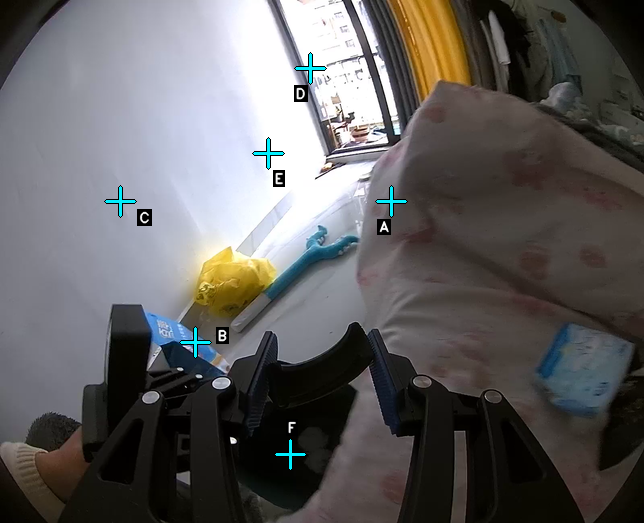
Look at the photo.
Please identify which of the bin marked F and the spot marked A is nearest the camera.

The spot marked A.

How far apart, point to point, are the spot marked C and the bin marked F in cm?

Roughly 95.7 cm.

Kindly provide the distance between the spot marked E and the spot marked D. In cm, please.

Roughly 115.3 cm.

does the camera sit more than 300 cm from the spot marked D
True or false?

False.

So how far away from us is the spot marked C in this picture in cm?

Roughly 63.7 cm.

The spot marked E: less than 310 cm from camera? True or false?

True.

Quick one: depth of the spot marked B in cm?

Roughly 64.4 cm.

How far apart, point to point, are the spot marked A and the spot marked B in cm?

Roughly 66.2 cm.

